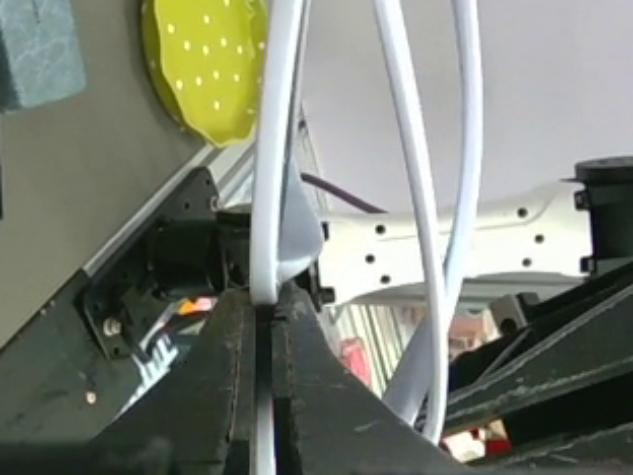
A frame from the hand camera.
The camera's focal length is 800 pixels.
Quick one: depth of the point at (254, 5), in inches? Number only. 30.1
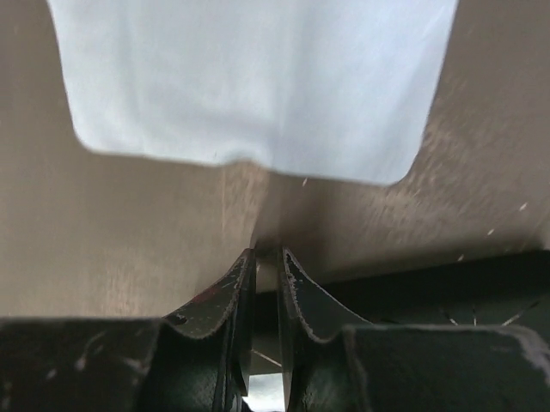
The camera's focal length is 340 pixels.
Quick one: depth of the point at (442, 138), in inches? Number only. 4.8
